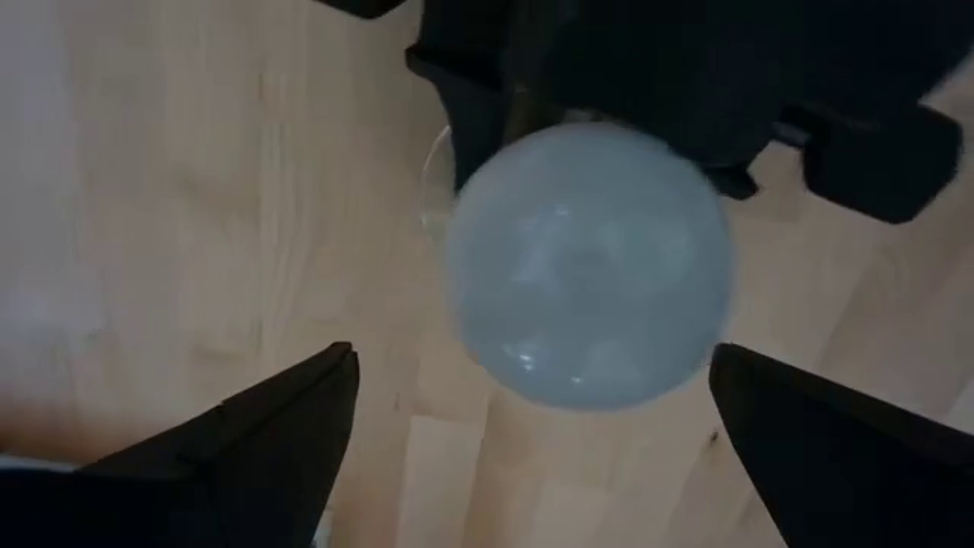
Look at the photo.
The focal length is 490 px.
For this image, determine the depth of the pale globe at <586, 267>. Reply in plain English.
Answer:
The range from the camera to the pale globe at <586, 267> is 9.4 cm.
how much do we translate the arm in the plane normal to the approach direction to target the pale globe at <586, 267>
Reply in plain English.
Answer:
In the plane perpendicular to the gripper's axis, the tool must move to align with the pale globe at <586, 267> by 0.8 cm right and 2.5 cm up.
